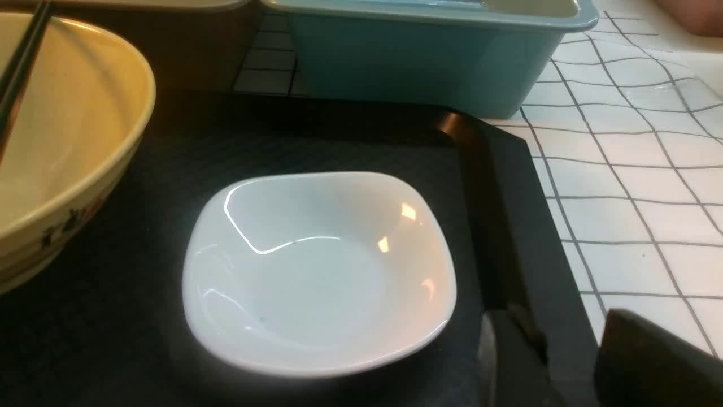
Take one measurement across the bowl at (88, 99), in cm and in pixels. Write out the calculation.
Real size ≈ 13.5 cm
Edges: (26, 280), (111, 33)
Size in pixels = sqrt((111 - 26)^2 + (280 - 33)^2) = 261 px
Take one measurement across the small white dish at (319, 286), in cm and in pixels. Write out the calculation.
Real size ≈ 11.7 cm
Edges: (182, 284), (453, 266)
Size in pixels = sqrt((453 - 182)^2 + (284 - 266)^2) = 272 px
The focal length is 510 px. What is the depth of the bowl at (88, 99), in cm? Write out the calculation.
Depth = focal length * real size / size in pixels = 510 * 13.5 / 261 = 26.4 cm
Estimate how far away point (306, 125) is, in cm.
34.6
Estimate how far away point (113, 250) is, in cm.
25.9
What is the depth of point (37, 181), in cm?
29.2
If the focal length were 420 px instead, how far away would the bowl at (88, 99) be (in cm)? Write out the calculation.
Depth = focal length * real size / size in pixels = 420 * 13.5 / 261 = 21.7 cm
